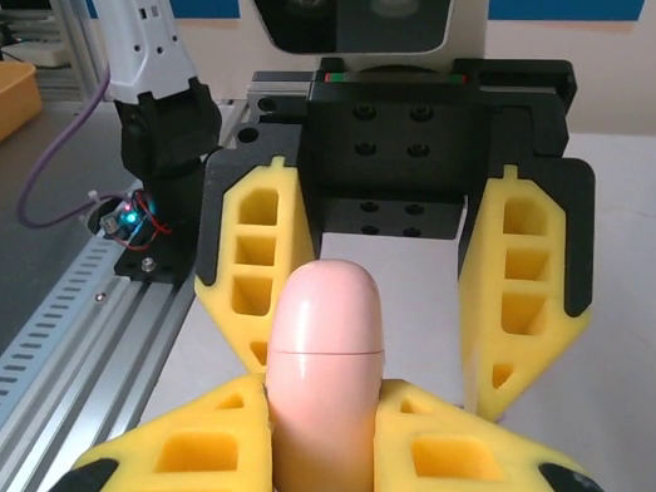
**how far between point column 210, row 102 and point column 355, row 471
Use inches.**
about 16.8 inches

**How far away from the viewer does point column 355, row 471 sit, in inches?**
about 3.1 inches

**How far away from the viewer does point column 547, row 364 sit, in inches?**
about 4.5 inches

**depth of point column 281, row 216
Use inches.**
about 5.0 inches

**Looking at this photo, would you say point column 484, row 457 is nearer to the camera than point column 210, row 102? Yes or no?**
yes

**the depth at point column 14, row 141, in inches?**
about 26.8 inches

